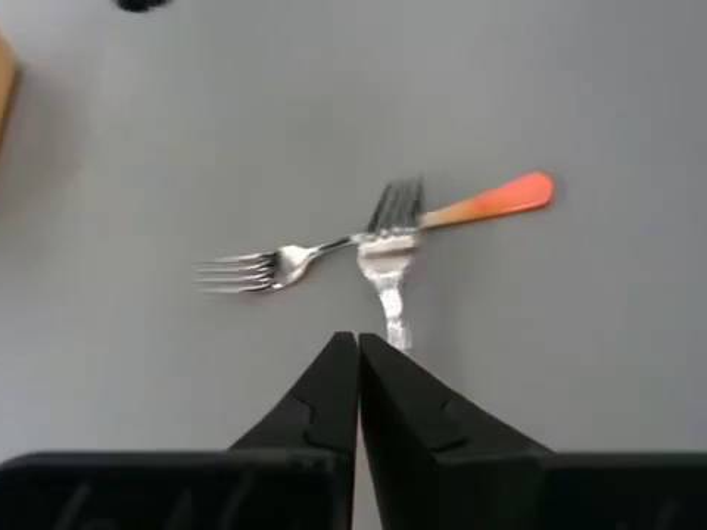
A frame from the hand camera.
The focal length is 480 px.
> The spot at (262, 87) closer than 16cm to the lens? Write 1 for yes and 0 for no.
0
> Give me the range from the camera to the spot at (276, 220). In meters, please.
0.243m
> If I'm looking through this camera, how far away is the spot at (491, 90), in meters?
0.253m
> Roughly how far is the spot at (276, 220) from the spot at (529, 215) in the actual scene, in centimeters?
12.0cm
